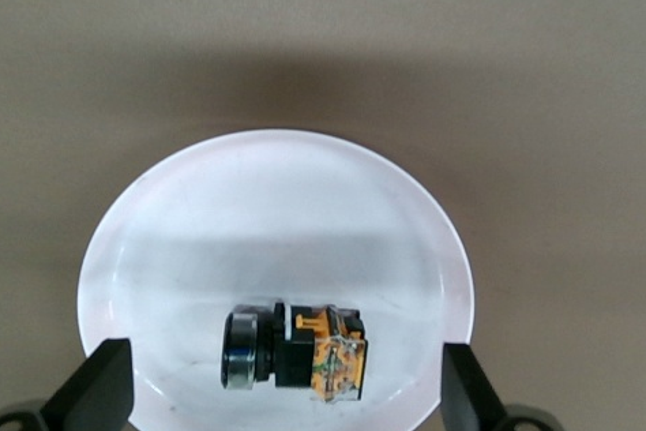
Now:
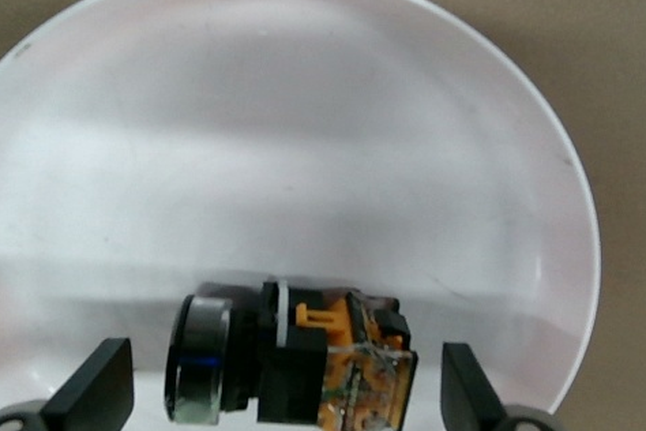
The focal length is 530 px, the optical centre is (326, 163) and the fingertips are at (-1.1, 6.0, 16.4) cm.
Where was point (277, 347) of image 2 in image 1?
[285, 341]
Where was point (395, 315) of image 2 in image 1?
[357, 320]
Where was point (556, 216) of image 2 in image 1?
[447, 256]
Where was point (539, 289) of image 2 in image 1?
[444, 299]
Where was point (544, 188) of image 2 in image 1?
[439, 240]
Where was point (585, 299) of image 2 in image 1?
[466, 304]
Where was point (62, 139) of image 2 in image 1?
[153, 223]
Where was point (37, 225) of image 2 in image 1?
[135, 274]
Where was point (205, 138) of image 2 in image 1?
[238, 219]
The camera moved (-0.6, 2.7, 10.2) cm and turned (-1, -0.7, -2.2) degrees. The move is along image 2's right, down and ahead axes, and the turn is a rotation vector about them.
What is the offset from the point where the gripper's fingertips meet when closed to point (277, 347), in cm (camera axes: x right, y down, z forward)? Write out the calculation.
Same point in image 1: (285, 341)
Lens distortion: small
Corrected for the turn = (285, 341) rotated by (1, 0.7, 2.2) degrees = (285, 329)
Disparity in y = 329 - 347 = -18 px
Pixels from centre = 329 - 163 = 166 px
Depth = (focal length × move down - pixels from centre × move ahead) / disparity = (530 × 2.7 - 166 × 10.2) / (-18) = (1431 - 1693.2) / (-18) = -262.2 / (-18) = 14.6 cm
Right of the camera = (x - centre x) × depth / focal length = (277 - 326) × 14.6 / 530 = -1.3 cm
Down from the camera = (y - centre y) × depth / focal length = (347 - 163) × 14.6 / 530 = 5.1 cm
Offset = (right, down, depth) - fingertips = (-1.3, 5.1, 14.6) - (-1.1, 6.0, 16.4) = (-0.2, -0.9, -1.8) cm
Between the fingers? maybe
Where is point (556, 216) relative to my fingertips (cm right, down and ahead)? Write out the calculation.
Same point in image 1: (447, 256)
Lens distortion: small
Corrected for the turn = (447, 256) rotated by (1, 0.7, 2.2) degrees = (450, 251)
Disparity in x = 450 - 556 = -106 px
Pixels from centre = 450 - 326 = 124 px
Depth = (focal length × move right - pixels from centre × move ahead) / disparity = (530 × (-0.6) - 124 × 10.2) / (-106) = (-318 - 1264.8) / (-106) = -1582.8 / (-106) = 14.9 cm
Right of the camera = (x - centre x) × depth / focal length = (556 - 326) × 14.9 / 530 = 6.5 cm
Down from the camera = (y - centre y) × depth / focal length = (216 - 163) × 14.9 / 530 = 1.5 cm
Offset = (right, down, depth) - fingertips = (6.5, 1.5, 14.9) - (-1.1, 6.0, 16.4) = (7.6, -4.5, -1.5) cm
Between the fingers? no
